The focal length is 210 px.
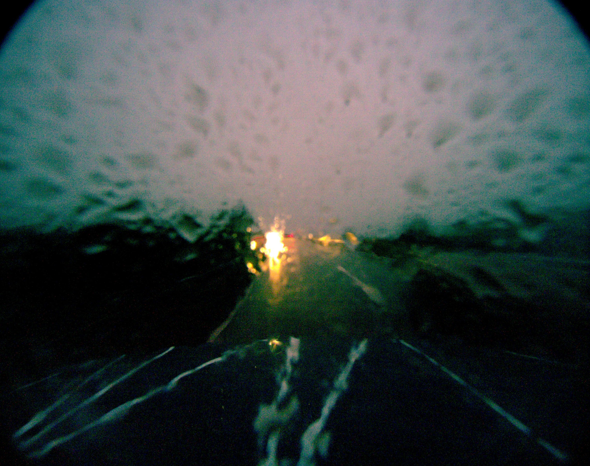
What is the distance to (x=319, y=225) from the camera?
324 cm

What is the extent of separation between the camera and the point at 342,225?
9.35 ft

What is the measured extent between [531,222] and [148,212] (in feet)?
55.4

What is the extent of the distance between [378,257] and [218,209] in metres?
30.9

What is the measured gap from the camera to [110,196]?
12569 mm

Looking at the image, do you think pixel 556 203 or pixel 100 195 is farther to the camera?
pixel 100 195

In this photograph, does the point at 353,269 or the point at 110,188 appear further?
the point at 110,188

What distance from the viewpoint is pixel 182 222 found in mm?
16898

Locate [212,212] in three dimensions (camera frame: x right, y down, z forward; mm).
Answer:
(-14349, -3921, 35532)

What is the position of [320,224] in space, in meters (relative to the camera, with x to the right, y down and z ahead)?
(0.34, -0.15, 2.90)

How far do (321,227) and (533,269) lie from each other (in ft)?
8.50

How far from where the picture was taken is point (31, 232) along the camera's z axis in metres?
46.5

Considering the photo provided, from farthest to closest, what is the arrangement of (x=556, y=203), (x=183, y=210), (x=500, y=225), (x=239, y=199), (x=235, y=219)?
1. (x=239, y=199)
2. (x=235, y=219)
3. (x=183, y=210)
4. (x=500, y=225)
5. (x=556, y=203)

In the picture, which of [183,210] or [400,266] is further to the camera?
[183,210]

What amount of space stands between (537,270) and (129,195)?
55.7ft

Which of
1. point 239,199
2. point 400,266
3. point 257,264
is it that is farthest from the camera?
point 239,199

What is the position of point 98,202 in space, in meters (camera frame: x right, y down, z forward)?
(-11.54, -1.90, 12.10)

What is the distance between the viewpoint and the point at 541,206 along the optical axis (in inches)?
92.6

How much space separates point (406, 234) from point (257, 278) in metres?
19.5

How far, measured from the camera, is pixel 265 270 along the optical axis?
9.86 m

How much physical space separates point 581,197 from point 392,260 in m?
9.98

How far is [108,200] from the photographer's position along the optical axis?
12373 mm

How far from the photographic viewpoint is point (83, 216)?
37.9 feet
